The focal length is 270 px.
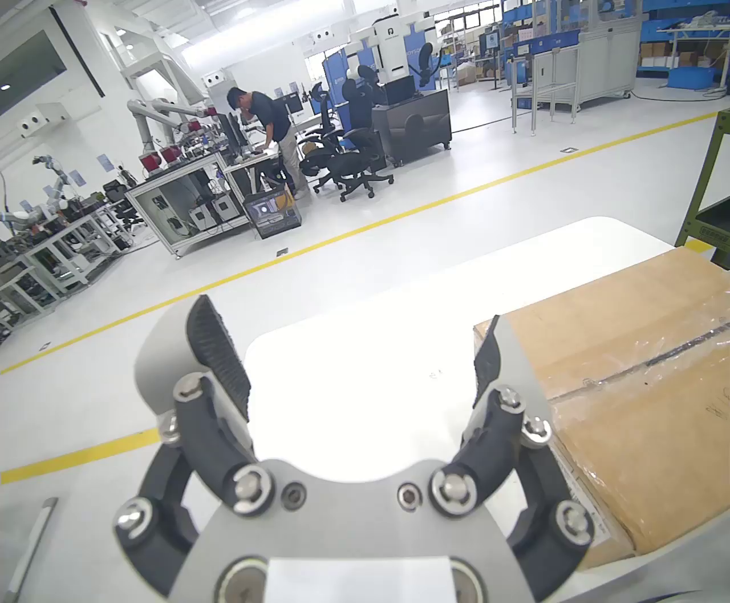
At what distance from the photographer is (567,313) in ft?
1.014

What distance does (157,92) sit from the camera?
5003 millimetres

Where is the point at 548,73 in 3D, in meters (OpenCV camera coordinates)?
(2.315, -2.761, 3.013)

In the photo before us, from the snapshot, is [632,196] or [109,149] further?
[109,149]

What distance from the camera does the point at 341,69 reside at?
172.73 inches

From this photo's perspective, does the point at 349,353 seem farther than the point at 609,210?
No

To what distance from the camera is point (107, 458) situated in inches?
51.99

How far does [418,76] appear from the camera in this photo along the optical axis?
11.089ft

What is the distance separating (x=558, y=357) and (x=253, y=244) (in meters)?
3.034

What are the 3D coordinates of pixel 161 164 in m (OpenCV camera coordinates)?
(-2.378, -1.706, 3.203)

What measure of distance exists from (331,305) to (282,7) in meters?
6.720

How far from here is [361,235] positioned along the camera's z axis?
2391 millimetres

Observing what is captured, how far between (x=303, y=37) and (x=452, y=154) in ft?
14.310

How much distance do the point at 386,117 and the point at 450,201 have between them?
161.1 centimetres

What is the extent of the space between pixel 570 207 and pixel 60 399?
392.0 cm

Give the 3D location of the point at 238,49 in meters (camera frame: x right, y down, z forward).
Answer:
(-2.373, -5.136, 5.168)

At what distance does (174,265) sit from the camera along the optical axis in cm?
317.0

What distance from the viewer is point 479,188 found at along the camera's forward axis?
2428 mm

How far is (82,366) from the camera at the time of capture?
2093 mm

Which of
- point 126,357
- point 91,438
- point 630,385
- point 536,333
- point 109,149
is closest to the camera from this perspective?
point 630,385

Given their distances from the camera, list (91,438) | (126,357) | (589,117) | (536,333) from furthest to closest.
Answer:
(589,117) → (126,357) → (91,438) → (536,333)

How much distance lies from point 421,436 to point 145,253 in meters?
4.779

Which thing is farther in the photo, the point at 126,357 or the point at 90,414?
the point at 126,357
